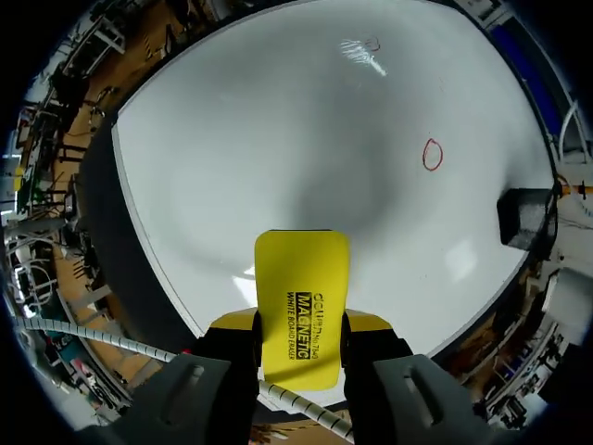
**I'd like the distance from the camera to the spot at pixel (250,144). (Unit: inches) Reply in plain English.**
The spot at pixel (250,144) lies at roughly 7.0 in from the camera.

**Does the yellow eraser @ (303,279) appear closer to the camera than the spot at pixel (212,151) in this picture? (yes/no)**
Yes.

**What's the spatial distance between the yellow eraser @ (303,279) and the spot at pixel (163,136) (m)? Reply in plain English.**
The distance of the yellow eraser @ (303,279) from the spot at pixel (163,136) is about 0.232 m.

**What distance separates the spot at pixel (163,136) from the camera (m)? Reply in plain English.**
Relative to the camera, the spot at pixel (163,136) sits at a depth of 0.176 m.

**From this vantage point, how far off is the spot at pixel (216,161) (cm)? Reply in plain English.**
In camera coordinates, the spot at pixel (216,161) has a depth of 18.0 cm.

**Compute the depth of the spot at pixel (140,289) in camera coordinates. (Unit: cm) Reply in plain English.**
The z-distance from the camera to the spot at pixel (140,289) is 20.0 cm.

